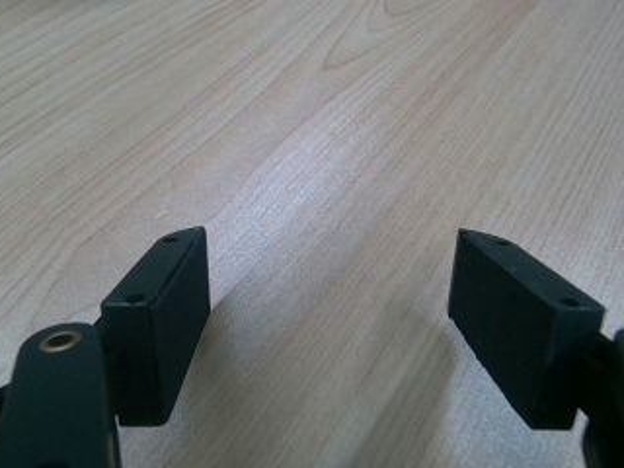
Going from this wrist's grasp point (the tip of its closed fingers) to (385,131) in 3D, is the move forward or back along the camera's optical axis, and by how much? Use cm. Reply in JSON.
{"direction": "forward", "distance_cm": 3.2}

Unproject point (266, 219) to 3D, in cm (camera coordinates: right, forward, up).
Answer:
(-1.4, 12.4, 0.4)

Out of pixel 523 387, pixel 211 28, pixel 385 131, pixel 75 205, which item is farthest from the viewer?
pixel 211 28

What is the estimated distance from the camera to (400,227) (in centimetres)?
12.6

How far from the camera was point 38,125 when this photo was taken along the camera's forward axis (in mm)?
135

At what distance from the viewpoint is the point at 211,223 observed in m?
0.122

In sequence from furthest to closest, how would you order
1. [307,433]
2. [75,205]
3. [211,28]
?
[211,28] > [75,205] > [307,433]

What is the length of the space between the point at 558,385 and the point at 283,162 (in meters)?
0.095

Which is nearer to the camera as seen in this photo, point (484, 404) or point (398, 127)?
point (484, 404)

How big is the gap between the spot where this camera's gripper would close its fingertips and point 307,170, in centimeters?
3.5

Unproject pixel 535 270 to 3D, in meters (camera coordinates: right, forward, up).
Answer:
(0.040, 0.077, -0.006)

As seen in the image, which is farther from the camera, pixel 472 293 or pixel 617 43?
pixel 617 43

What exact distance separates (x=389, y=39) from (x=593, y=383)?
0.147 metres

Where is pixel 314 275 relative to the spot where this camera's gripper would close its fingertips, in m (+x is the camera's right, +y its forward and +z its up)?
(-0.003, 0.002, -0.004)

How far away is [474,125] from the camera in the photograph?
5.94 inches

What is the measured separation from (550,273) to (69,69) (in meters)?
0.165

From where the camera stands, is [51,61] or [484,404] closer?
[484,404]

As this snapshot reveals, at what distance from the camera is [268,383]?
100 mm

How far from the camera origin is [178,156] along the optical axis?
13.3cm

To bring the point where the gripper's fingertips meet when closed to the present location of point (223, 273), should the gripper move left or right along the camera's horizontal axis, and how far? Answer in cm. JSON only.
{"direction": "left", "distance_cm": 2.8}

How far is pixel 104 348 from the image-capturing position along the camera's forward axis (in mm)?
64

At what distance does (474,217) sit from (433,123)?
39 millimetres

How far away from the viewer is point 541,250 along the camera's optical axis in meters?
0.127

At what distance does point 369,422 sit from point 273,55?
13.2 centimetres

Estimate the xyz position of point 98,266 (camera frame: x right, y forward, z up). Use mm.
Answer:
(-58, 112, -9)

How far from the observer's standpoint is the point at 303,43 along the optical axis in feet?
0.548

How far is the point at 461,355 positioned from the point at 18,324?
111 mm
